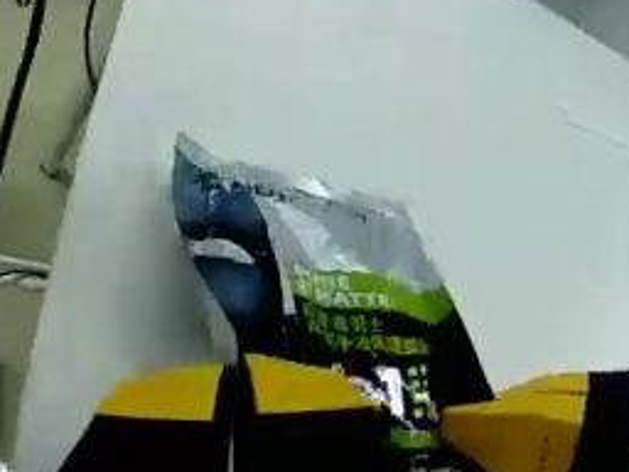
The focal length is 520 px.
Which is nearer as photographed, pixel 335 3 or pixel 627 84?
pixel 335 3

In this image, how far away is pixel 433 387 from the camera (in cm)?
17.1

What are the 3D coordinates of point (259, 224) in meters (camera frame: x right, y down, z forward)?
(-0.019, -0.004, 0.182)

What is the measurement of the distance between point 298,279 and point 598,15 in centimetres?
345.9

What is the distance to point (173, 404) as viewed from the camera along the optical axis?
9.1 centimetres

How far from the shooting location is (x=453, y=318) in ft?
0.625

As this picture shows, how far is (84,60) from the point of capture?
143.6 centimetres

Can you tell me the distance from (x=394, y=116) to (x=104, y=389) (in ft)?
0.884

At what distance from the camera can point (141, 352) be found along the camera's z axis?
6.60 inches

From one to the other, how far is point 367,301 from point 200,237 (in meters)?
0.062

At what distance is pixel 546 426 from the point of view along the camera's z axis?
0.129 meters

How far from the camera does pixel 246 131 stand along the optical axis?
27.0 centimetres

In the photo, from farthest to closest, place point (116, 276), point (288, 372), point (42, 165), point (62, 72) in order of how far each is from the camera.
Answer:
point (62, 72) → point (42, 165) → point (116, 276) → point (288, 372)

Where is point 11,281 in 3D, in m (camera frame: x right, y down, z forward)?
(-0.604, 0.117, 0.926)

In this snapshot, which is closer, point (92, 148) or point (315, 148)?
point (92, 148)

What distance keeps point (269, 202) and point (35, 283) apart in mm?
946

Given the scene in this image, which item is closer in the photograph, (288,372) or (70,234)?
(288,372)

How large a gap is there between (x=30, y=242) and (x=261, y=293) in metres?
1.025

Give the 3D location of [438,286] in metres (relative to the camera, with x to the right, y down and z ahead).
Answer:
(0.049, 0.021, 0.200)

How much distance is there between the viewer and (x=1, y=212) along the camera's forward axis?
100.6 centimetres

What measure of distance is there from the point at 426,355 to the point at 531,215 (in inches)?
8.61

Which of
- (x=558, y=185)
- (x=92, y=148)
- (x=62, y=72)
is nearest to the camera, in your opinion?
(x=92, y=148)

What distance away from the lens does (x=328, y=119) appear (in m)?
0.314
